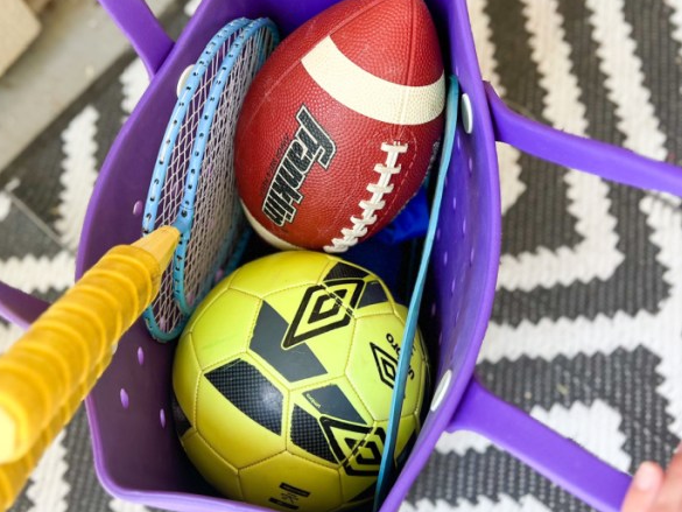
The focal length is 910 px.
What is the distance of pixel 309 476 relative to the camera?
0.74 m

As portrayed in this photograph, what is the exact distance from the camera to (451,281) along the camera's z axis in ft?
2.63

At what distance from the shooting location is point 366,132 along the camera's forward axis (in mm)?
729

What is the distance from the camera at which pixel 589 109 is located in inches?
43.0

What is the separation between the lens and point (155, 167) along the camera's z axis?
731 mm

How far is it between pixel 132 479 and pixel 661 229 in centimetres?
67

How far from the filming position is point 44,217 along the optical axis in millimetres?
1080

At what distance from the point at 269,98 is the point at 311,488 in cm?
32

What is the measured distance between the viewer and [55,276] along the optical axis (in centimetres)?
106

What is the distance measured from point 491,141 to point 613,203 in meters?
0.43

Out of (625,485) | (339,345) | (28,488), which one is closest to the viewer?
(625,485)

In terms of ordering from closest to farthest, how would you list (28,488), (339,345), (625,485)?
(625,485), (339,345), (28,488)

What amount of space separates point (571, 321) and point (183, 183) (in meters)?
0.49

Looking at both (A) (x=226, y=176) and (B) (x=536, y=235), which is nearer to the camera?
(A) (x=226, y=176)

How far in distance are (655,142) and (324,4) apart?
1.54ft

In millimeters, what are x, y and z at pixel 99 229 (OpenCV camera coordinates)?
(-182, -20, 680)

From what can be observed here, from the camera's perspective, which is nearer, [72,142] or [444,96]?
[444,96]

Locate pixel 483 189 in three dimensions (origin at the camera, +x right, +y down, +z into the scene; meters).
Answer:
(0.11, -0.05, 0.68)

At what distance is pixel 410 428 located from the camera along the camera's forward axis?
0.78m

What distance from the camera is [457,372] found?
2.07 feet

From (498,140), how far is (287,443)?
0.29 m

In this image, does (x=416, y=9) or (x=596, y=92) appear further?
(x=596, y=92)

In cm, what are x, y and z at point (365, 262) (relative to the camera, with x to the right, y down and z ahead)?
(2, 1, 89)
